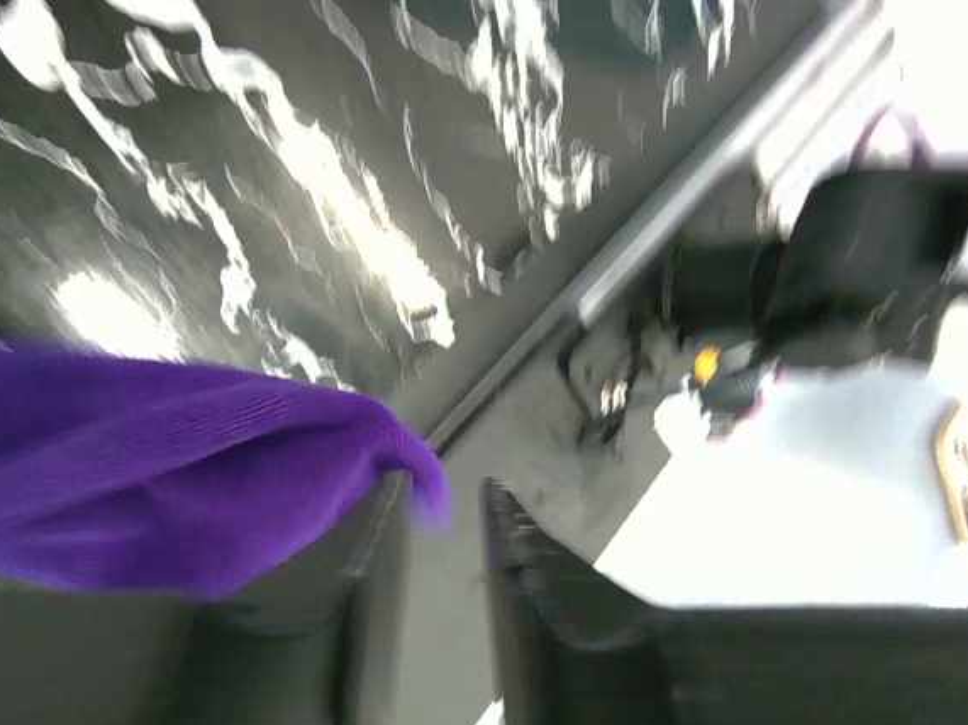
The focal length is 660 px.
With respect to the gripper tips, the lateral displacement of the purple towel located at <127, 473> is 0.105 meters left.
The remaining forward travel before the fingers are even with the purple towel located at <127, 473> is 0.042 meters.
